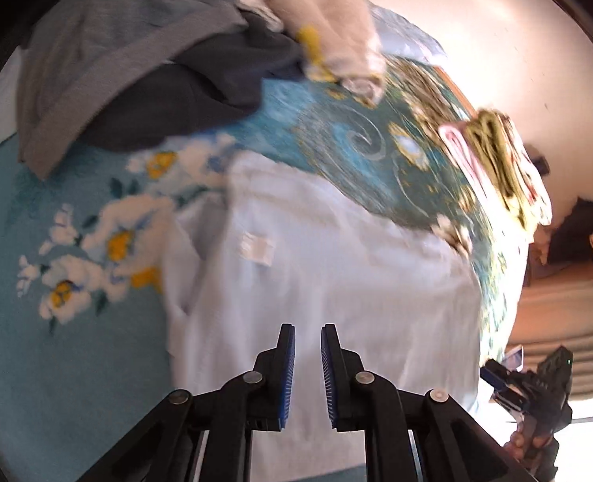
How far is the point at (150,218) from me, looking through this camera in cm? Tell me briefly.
Approximately 16.5 cm.

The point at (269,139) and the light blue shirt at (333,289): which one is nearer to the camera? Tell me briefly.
The light blue shirt at (333,289) is nearer.

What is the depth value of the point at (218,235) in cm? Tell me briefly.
15.6 cm, roughly.

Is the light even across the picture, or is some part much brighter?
The lower right corner is much brighter than the rest, looking washed out.

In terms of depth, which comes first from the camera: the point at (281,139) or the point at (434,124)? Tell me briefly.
Should be the point at (281,139).

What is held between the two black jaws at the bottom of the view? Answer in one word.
Nothing

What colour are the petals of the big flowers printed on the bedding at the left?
The petals are white.

